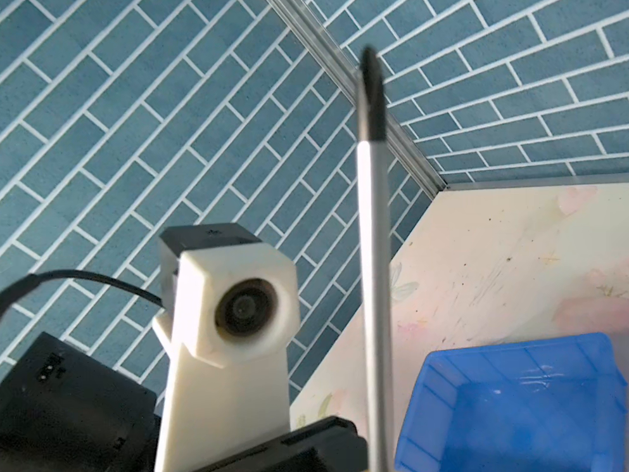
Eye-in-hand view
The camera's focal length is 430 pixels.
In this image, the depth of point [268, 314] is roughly 5.0 inches.
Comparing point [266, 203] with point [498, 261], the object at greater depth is point [266, 203].
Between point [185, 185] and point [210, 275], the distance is 24.7 inches.
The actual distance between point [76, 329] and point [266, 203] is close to 13.1 inches.
